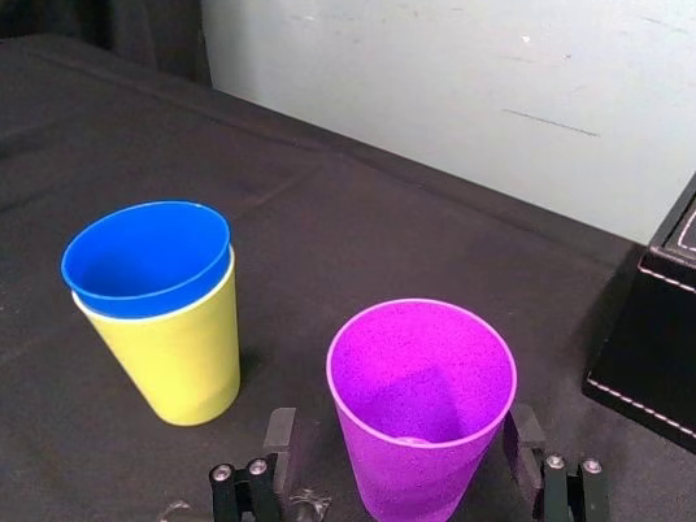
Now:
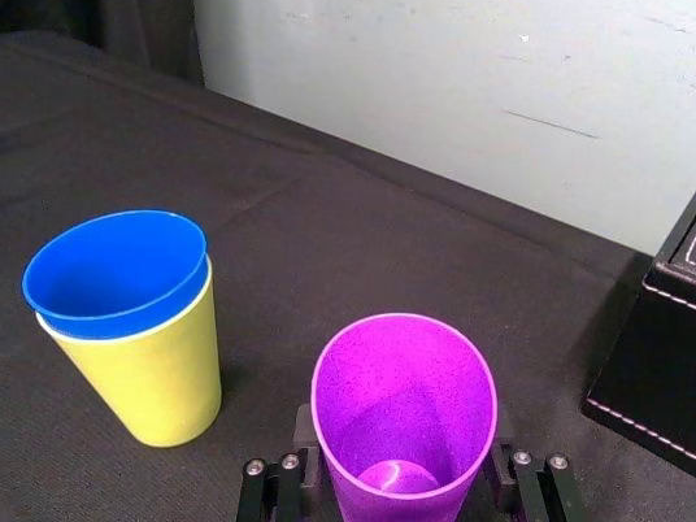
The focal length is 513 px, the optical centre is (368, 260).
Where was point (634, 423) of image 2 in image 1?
[632, 402]
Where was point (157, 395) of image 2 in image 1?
[184, 373]
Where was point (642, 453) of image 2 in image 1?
[639, 430]
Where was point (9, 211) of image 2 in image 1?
[30, 207]
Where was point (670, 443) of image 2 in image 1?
[666, 419]
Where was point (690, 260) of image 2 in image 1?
[682, 244]
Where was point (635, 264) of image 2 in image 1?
[633, 254]
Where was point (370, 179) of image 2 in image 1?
[377, 176]
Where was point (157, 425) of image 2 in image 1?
[181, 404]
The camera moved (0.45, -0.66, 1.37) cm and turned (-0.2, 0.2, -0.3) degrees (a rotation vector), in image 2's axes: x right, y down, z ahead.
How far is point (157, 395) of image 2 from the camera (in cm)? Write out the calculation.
In image 1: (184, 373)
Lens distortion: small
With the camera's turn undone = (184, 373) rotated by (0.2, -0.2, 0.3) degrees = (182, 370)
Parallax in x = 182 - 157 = 25 px
Pixels from centre = 182 - 368 = -186 px
Depth = (focal length * move right - pixels from centre * move ahead) / parallax = (513 * 0.45 - (-186) * 1.37) / 25 = (230.85 - (-254.82)) / 25 = 485.67 / 25 = 19.4 cm
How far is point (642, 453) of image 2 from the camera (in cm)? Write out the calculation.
In image 1: (639, 430)
Lens distortion: small
With the camera's turn undone = (639, 430) rotated by (0.2, -0.2, 0.3) degrees = (636, 429)
Parallax in y = 429 - 453 = -24 px
Pixels from centre = 429 - 260 = 169 px
Depth = (focal length * move down - pixels from centre * move ahead) / parallax = (513 * (-0.66) - 169 * 1.37) / (-24) = (-338.58 - 231.53) / (-24) = -570.11 / (-24) = 23.8 cm
